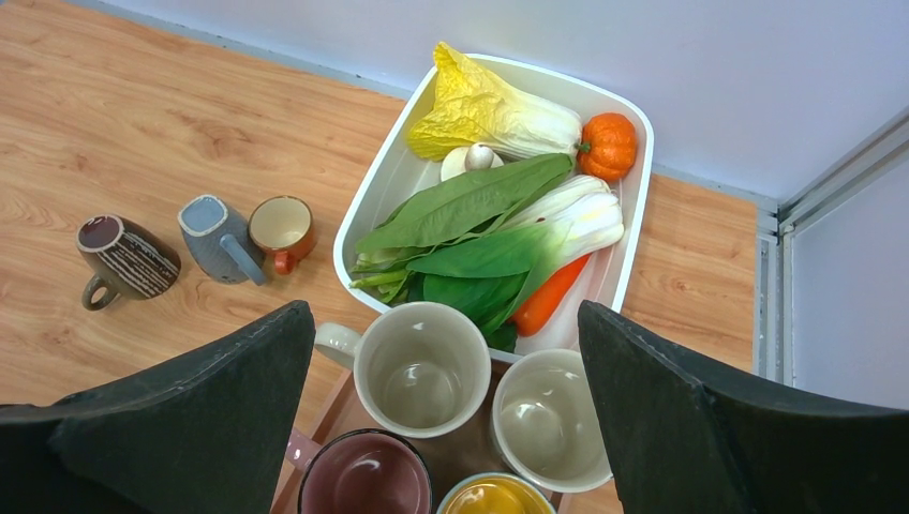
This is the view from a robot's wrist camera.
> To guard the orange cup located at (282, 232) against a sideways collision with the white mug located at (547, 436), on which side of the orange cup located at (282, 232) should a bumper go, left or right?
right
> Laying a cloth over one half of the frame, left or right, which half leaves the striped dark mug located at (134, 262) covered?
left
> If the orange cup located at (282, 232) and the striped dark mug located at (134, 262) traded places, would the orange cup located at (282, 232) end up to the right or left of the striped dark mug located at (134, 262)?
left
